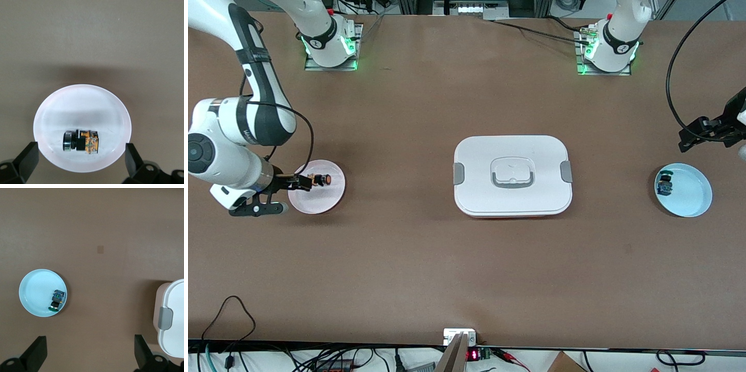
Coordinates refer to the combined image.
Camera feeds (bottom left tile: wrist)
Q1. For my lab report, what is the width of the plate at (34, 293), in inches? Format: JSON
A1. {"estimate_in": 7.3}

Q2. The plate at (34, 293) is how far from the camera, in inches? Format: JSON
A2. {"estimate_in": 22.9}

